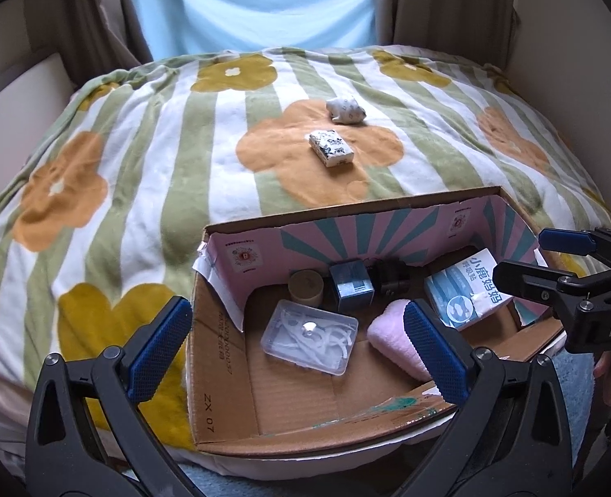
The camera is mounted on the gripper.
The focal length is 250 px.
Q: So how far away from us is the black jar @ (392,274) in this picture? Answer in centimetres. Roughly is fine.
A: It's 25 cm away.
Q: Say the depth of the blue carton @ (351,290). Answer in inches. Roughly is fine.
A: About 9 in.
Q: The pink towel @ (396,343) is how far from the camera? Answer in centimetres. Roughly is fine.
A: I'd estimate 20 cm.
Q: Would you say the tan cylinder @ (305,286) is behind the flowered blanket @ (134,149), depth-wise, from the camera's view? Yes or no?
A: No.
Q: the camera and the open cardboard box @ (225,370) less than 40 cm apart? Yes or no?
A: Yes.
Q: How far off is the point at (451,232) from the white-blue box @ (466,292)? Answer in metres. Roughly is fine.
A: That's roughly 0.07 m.
